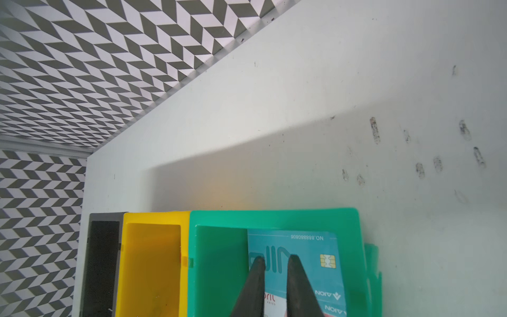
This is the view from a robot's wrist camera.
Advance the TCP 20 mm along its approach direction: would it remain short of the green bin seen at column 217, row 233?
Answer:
yes
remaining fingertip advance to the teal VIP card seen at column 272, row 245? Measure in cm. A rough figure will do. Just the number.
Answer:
5
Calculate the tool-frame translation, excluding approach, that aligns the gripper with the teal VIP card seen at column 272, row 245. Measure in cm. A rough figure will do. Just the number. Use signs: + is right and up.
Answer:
1, -4
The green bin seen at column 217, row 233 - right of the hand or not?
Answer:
no
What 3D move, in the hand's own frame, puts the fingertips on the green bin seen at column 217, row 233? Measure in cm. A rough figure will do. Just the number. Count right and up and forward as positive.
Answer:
-4, -2, 4
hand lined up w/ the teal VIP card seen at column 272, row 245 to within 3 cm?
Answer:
no
